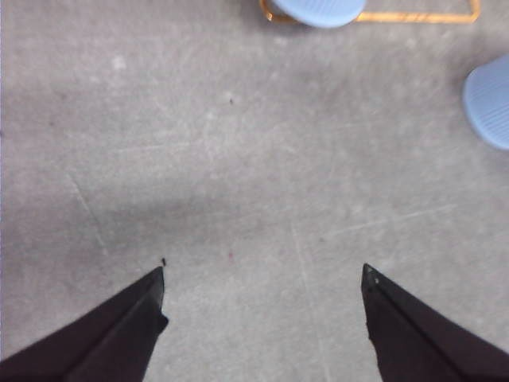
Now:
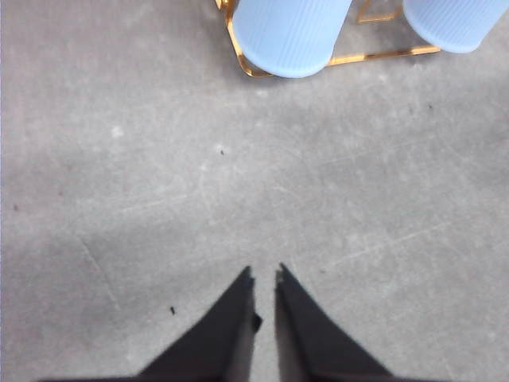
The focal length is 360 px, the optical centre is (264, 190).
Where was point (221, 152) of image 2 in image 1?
[230, 101]
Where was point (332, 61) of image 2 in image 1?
[359, 16]
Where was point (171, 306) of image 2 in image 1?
[162, 258]
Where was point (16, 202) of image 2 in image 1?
[1, 127]
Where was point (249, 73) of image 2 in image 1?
[268, 17]
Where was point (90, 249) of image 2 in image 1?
[80, 188]
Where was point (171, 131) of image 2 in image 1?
[178, 70]
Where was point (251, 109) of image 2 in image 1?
[268, 58]
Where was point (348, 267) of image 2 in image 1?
[348, 239]
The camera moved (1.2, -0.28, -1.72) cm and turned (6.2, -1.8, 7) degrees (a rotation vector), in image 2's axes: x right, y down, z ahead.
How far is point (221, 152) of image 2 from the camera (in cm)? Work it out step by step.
Match in image 1: (230, 101)
Lens distortion: small
Corrected for the turn = (230, 101) rotated by (-6.2, 1.8, -7) degrees = (234, 145)
Shift in x = 234 - 221 = 13 px
Pixels from centre = 234 - 264 = -30 px
Depth = (focal length × move right - pixels from centre × move ahead) / shift = (360 × 1.2 - (-30) × (-1.72)) / 13 = (432 - 51.6) / 13 = 380.4 / 13 = 29.3 cm
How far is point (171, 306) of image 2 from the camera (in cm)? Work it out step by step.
Match in image 1: (162, 258)
Lens distortion: small
Corrected for the turn = (162, 258) rotated by (-6.2, 1.8, -7) degrees = (183, 310)
Shift in x = 183 - 171 = 12 px
Pixels from centre = 183 - 264 = -81 px
Depth = (focal length × move right - pixels from centre × move ahead) / shift = (360 × 1.2 - (-81) × (-1.72)) / 12 = (432 - 139.32) / 12 = 292.68 / 12 = 24.4 cm
